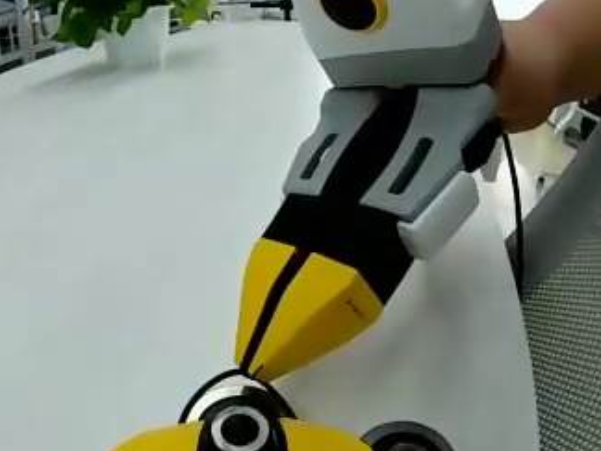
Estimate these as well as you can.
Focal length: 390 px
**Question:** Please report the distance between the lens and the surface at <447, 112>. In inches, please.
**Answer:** 5.3 inches

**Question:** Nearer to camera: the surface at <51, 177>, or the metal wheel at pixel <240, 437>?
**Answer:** the metal wheel at pixel <240, 437>

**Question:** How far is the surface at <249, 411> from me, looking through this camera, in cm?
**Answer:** 12.5 centimeters

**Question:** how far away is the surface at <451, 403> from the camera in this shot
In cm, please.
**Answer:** 15.3 centimeters

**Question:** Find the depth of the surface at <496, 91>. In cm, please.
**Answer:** 16.3 centimeters

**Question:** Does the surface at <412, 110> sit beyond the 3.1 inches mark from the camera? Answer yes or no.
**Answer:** yes

